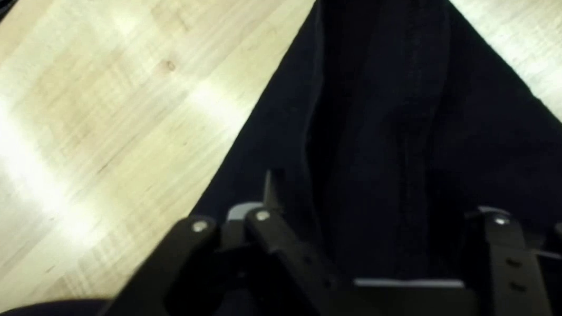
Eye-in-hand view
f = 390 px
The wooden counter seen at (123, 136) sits 22 cm from the camera.
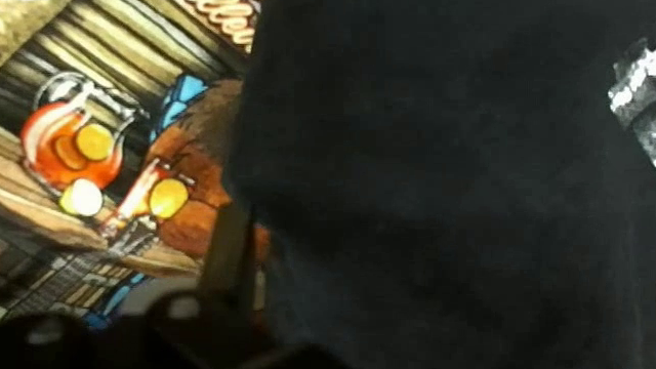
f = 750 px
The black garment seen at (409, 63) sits 19 cm from the camera.
